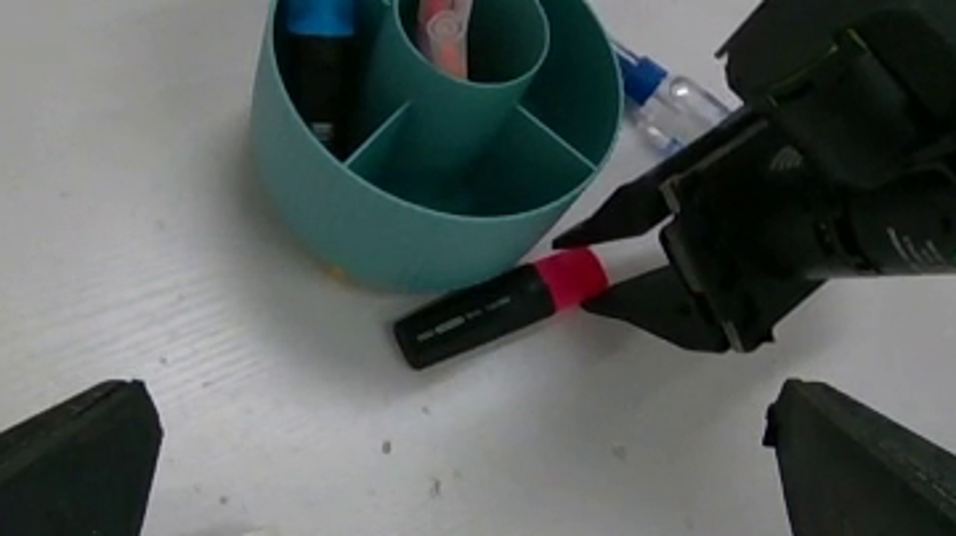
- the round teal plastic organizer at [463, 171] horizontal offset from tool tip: 1.1 cm left.
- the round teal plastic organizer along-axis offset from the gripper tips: 23.7 cm.
